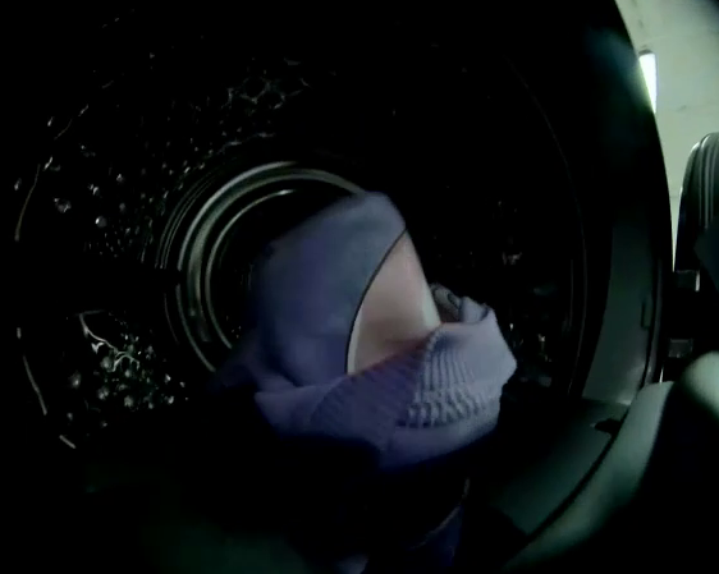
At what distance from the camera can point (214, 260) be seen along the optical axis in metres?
0.313

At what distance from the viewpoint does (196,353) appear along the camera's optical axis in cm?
27.9

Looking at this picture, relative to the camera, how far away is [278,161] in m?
0.305

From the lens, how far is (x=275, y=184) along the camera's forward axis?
32.9 centimetres

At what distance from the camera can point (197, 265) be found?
28.6cm

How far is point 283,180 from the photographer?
33.2 cm

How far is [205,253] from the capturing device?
29.6cm

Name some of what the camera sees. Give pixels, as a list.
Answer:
- drum [110, 274]
- garment [378, 363]

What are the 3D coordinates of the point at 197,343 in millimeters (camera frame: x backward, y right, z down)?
(-283, -288, 102)

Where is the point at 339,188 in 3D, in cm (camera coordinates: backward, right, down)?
(-37.9, -4.3, -20.8)

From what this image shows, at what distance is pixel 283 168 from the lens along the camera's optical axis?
316 millimetres
